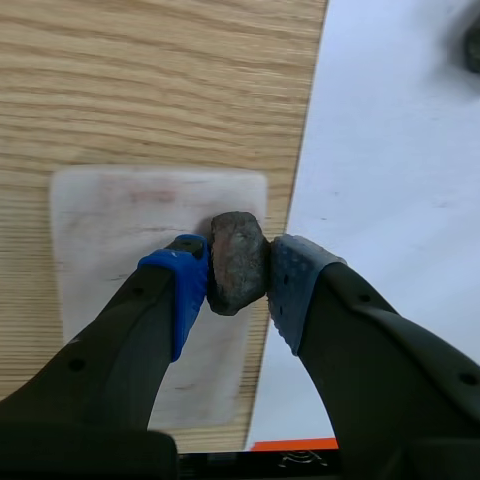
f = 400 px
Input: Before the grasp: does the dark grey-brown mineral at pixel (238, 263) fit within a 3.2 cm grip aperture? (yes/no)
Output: yes
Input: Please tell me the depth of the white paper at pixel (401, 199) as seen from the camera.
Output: Roughly 13.1 cm.
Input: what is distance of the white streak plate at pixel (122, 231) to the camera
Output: 11.8 cm.
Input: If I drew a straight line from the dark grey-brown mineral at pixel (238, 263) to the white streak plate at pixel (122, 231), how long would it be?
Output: The distance is about 4.0 cm.
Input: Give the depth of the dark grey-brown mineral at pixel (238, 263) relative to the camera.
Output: Depth: 13.2 cm.
